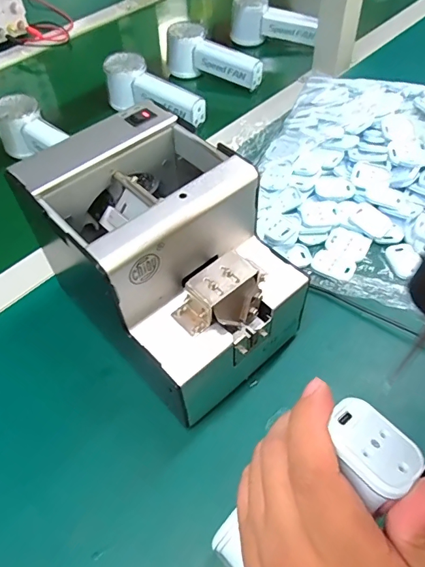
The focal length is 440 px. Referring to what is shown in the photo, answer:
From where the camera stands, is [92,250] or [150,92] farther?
[150,92]

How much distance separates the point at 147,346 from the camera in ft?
0.936

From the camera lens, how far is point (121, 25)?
3.034 feet

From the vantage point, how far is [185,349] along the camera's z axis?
284mm

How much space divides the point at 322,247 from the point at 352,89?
0.765 feet

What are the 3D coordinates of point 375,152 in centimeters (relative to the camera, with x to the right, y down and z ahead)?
(17.8, -14.3, 48.1)

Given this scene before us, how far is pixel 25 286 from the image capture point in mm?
407

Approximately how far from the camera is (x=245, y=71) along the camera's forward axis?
2.041 ft

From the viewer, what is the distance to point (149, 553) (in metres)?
0.284

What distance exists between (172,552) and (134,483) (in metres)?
0.054

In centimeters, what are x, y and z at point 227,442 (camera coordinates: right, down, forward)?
(1.1, 11.8, 32.4)

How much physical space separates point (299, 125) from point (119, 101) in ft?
0.875

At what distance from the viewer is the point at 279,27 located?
2.314 feet

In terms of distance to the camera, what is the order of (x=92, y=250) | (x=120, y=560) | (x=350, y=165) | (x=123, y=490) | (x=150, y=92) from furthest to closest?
(x=150, y=92) > (x=350, y=165) > (x=123, y=490) > (x=120, y=560) > (x=92, y=250)

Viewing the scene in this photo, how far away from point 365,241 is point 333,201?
0.175 ft

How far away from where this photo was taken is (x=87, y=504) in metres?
0.311

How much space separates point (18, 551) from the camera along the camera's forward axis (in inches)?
11.58

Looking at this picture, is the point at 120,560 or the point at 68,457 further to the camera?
the point at 68,457

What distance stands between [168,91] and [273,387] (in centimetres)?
42.3

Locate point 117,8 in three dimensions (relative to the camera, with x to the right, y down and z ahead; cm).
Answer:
(-18.7, -54.1, 86.8)

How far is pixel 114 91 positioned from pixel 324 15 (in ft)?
1.013

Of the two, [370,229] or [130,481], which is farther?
[370,229]

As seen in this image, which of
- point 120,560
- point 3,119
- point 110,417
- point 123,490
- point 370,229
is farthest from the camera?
point 3,119
